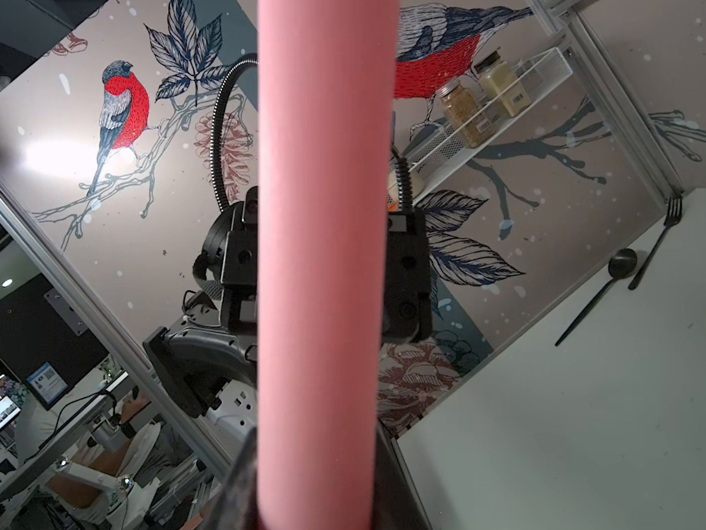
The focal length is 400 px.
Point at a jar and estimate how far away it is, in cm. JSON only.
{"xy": [499, 81], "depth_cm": 67.5}
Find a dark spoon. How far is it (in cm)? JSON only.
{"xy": [624, 260], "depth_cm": 67.5}
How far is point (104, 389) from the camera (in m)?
0.89
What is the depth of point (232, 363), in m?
0.36
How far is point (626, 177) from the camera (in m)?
0.81
